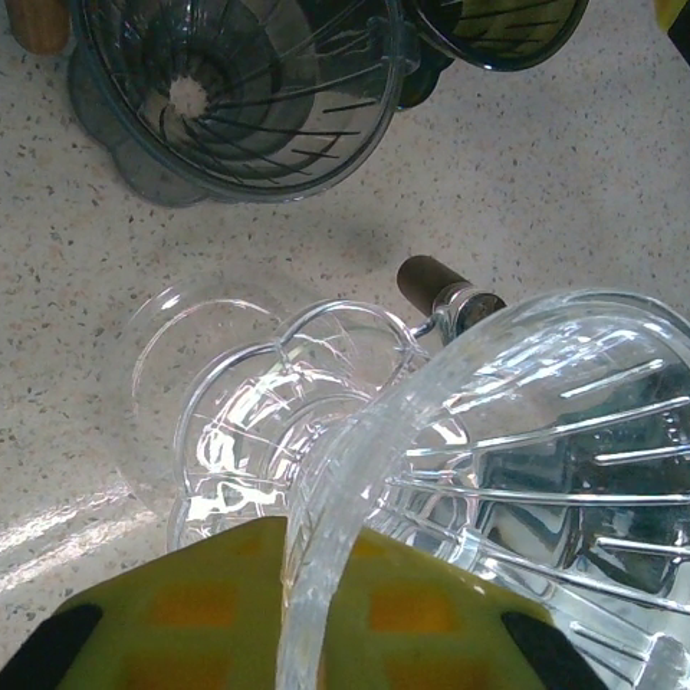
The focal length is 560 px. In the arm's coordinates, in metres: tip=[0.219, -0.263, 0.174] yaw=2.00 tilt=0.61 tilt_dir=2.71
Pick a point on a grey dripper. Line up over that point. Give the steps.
Grey dripper: pixel (235, 101)
Going straight down, the gripper lands at: (121, 393)
Error right in the picture ~ 0.045 m
Error up in the picture ~ 0.122 m
Picture right, in the arm's axes = (cos(yaw), sin(yaw)) = (cos(2.00), sin(2.00)) = (-0.416, 0.909)
Picture up, in the arm's axes = (-sin(yaw), cos(yaw)) = (-0.909, -0.416)
Move = error right * picture right + error up * picture up = 0.045 * (-0.416, 0.909) + 0.122 * (-0.909, -0.416) = (-0.130, -0.010) m
New position = tip + move = (0.219, -0.263) + (-0.130, -0.010) = (0.089, -0.273) m
Length of the move = sqrt((-0.130)**2 + (-0.010)**2) = 0.130 m
Lined up already (within 0.02 m)? 0.130 >= 0.02, so no
